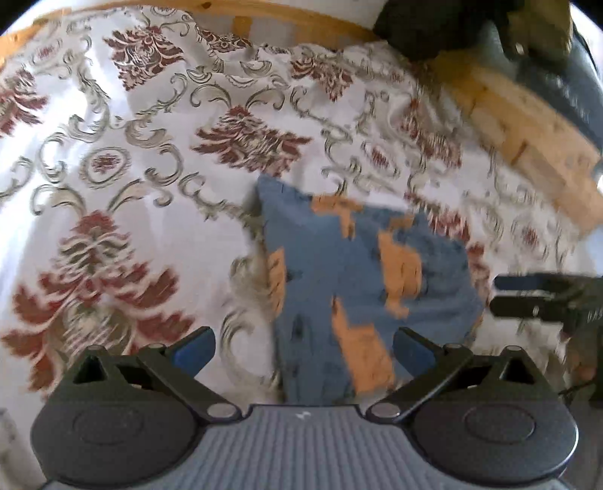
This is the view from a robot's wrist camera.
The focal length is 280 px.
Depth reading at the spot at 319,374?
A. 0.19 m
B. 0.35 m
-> A
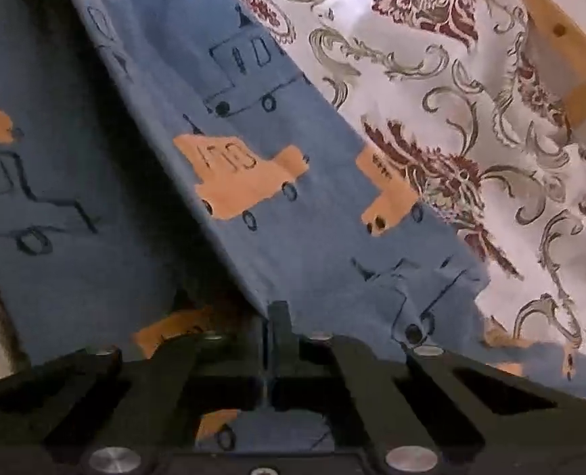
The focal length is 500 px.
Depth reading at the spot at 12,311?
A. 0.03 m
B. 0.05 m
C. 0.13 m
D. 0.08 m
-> C
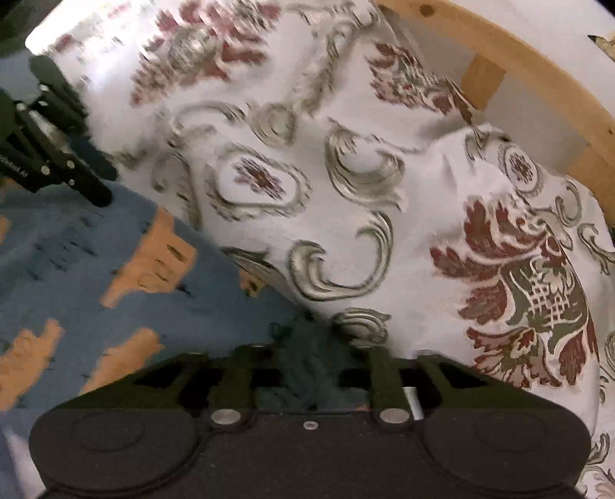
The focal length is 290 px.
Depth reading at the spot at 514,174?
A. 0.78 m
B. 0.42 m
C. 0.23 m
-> C
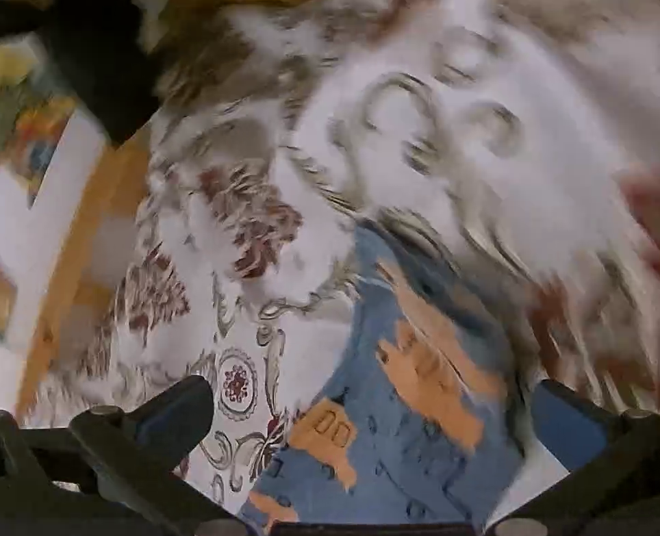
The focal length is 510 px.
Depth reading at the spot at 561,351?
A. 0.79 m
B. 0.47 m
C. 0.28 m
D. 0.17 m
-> D
